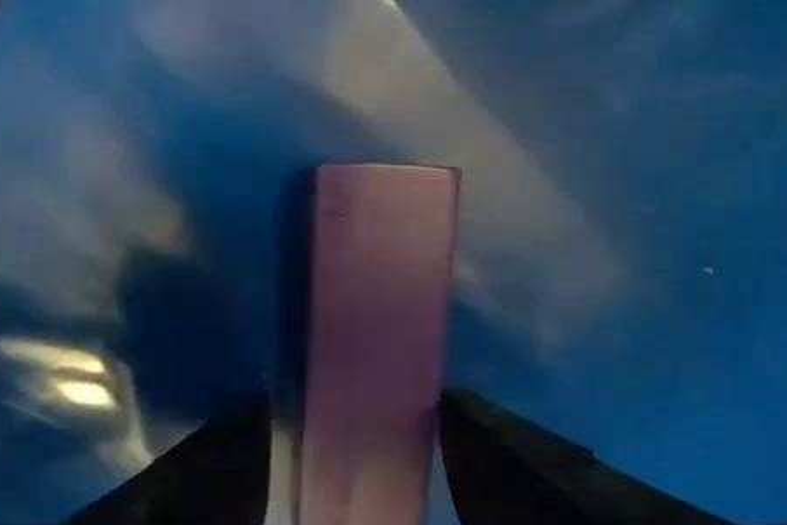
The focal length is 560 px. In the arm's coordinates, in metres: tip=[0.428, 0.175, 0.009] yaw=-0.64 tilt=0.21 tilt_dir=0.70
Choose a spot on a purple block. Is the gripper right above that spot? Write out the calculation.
Purple block: pixel (379, 313)
Going straight down, the gripper lands at: (363, 415)
Error right in the image ~ 0.001 m
Error up in the image ~ 0.022 m
Image right, in the arm's axes = (cos(yaw), sin(yaw)) = (cos(-0.64), sin(-0.64)) = (0.802, -0.597)
Image up, in the arm's axes = (-sin(yaw), cos(yaw)) = (0.597, 0.802)
Move = error right * image right + error up * image up = 0.001 * (0.802, -0.597) + 0.022 * (0.597, 0.802) = (0.014, 0.017) m
Goal = tip + move = (0.428, 0.175) + (0.014, 0.017) = (0.442, 0.192) m
Distance to move = sqrt(0.014**2 + 0.017**2) = 0.022 m
Lined up (within 0.02 m)? 0.022 >= 0.02, so no
